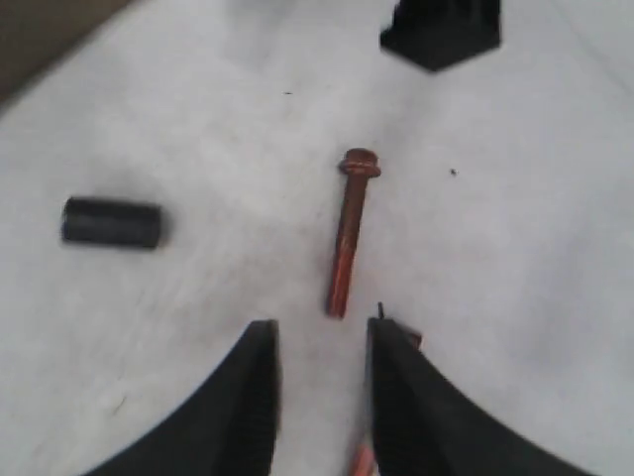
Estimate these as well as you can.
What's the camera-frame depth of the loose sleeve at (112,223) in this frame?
approximately 19.0cm

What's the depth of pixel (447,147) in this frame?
approximately 25.9cm

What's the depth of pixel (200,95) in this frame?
approximately 23.3cm

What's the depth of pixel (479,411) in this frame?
approximately 7.8cm

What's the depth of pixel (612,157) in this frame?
approximately 28.7cm

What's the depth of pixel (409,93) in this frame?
approximately 26.1cm

